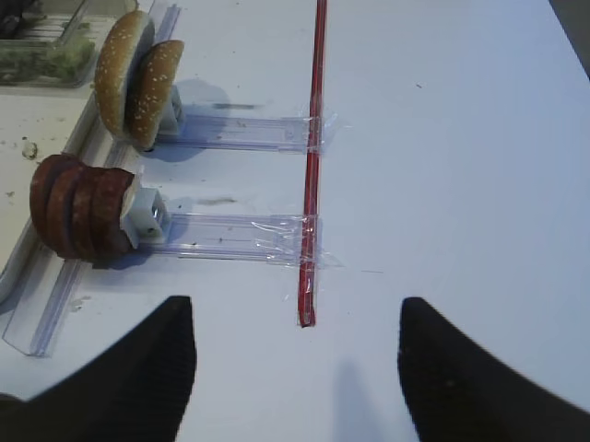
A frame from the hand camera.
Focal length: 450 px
What depth does the camera see the red strip @ [312, 184] at? I need it in m. Tell me briefly. Answer: Depth: 0.366 meters.
Is the pointing axis of your fingers within 0.019 meters of the red strip @ [312, 184]? Write 1 for yes and 0 for no. Answer: 0
